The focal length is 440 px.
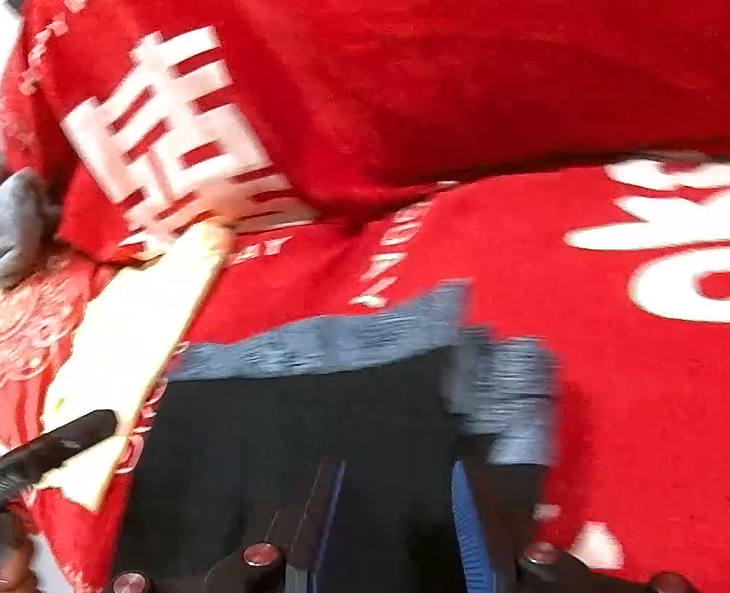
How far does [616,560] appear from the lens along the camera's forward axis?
14.1cm

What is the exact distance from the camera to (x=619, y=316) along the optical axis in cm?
22.0

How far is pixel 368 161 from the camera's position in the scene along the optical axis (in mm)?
417

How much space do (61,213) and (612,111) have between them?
86.1 centimetres

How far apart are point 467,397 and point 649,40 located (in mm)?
268

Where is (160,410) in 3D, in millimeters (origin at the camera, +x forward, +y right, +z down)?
(286, -149, 77)

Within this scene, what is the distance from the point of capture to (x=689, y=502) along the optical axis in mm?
138

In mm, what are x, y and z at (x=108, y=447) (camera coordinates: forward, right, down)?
(405, -286, 153)

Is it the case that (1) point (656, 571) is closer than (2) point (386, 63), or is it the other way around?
(1) point (656, 571)

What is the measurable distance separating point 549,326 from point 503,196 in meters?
0.14

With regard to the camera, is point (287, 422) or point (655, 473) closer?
point (655, 473)

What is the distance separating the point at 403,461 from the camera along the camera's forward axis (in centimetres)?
16.1

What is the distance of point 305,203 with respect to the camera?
0.50 metres

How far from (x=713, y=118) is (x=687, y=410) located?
0.740 ft

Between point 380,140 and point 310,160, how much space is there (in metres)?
0.09

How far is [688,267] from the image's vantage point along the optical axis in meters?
0.21

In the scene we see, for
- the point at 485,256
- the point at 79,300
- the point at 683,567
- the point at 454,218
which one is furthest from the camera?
the point at 79,300

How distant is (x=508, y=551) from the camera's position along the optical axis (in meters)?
0.07

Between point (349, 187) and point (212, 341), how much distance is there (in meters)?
0.21

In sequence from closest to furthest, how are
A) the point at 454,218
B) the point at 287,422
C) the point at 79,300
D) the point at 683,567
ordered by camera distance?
1. the point at 683,567
2. the point at 287,422
3. the point at 454,218
4. the point at 79,300

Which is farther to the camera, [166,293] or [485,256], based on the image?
[166,293]

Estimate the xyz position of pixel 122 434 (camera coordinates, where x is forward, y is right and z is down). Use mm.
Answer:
(406, -264, 138)

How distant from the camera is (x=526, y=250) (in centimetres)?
29.7
